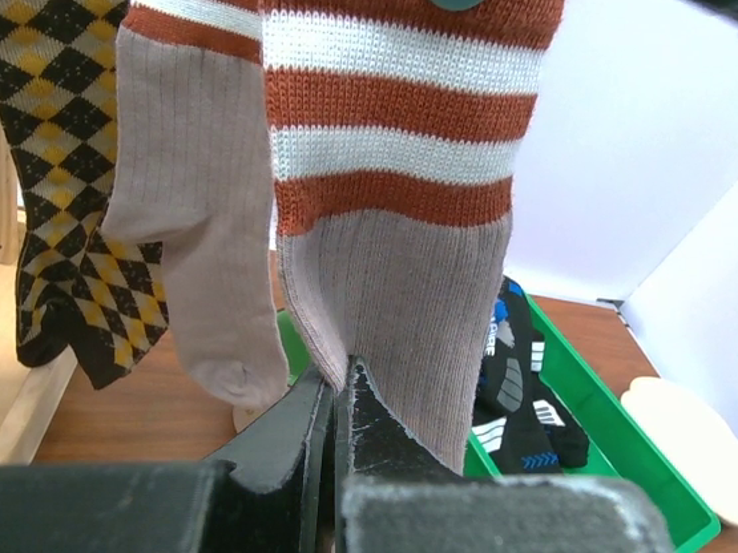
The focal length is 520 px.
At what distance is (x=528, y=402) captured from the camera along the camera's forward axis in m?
0.62

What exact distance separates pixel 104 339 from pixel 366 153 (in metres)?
0.33

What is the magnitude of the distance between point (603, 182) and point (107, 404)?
709 millimetres

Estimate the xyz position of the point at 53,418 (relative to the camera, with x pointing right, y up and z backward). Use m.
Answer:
(-0.269, -0.121, -0.436)

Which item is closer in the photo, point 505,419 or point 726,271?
point 505,419

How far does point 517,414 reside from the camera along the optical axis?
1.959ft

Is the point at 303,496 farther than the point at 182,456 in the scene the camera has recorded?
No

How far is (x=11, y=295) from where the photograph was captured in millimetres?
502

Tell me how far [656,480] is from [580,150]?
434 mm

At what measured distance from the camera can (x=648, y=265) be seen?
0.92 metres

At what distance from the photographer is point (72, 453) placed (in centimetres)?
42.0

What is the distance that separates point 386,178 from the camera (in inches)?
4.70

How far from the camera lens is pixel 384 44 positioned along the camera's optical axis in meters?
0.10

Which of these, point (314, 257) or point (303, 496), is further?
point (314, 257)

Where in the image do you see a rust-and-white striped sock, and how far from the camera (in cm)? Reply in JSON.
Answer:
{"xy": [402, 160], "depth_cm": 11.7}

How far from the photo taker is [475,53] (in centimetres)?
10.4

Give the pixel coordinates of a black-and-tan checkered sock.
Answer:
[63,160]

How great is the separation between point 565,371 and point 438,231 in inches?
24.01

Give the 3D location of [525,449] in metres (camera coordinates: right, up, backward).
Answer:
(0.173, -0.191, -0.566)
